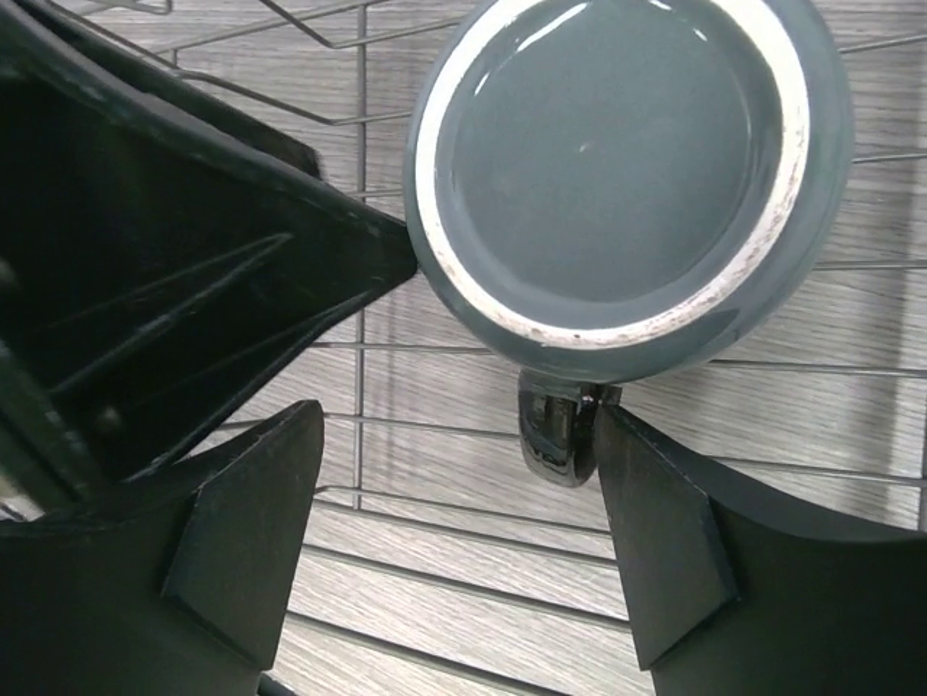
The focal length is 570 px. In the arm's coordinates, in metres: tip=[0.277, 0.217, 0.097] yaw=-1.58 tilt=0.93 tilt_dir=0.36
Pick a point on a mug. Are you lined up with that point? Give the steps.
Mug: at (623, 174)
Where the gripper would land if it went straight down: (549, 389)
Offset right in the image ≈ 0.049 m
Offset up in the image ≈ 0.050 m
Image right, in the arm's axes = (cos(yaw), sin(yaw)) = (cos(-1.58), sin(-1.58)) = (-0.009, -1.000)
Image up, in the arm's axes = (-sin(yaw), cos(yaw)) = (1.000, -0.009)
Move = offset right × image right + offset up × image up = 0.049 × (-0.009, -1.000) + 0.050 × (1.000, -0.009) = (0.050, -0.049) m
New position = tip + move = (0.277, 0.217) + (0.050, -0.049) = (0.327, 0.168) m
Distance to move = √(0.050² + (-0.049)²) = 0.070 m
Lined up (within 0.02 m)? 0.070 ≥ 0.02, so no
